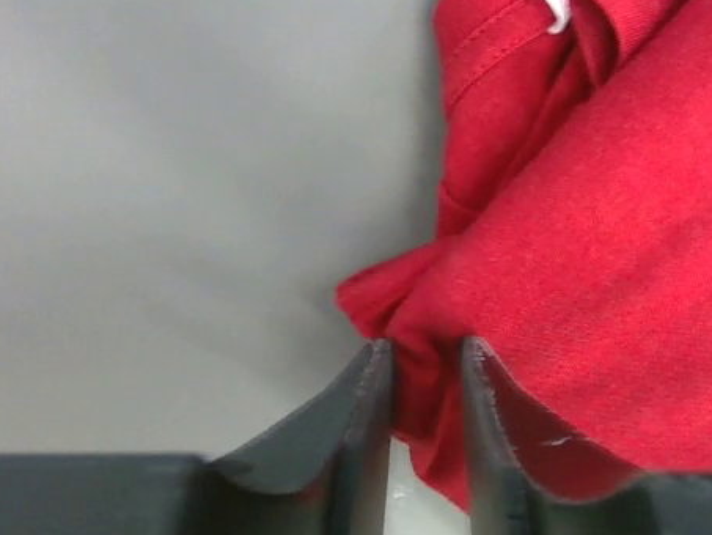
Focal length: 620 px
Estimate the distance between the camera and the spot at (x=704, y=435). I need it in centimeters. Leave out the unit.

13.8

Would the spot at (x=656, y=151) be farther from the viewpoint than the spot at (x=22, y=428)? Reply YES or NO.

NO

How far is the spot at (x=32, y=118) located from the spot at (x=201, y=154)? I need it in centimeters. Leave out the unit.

4.1

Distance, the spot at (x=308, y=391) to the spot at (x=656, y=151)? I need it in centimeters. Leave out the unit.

10.5

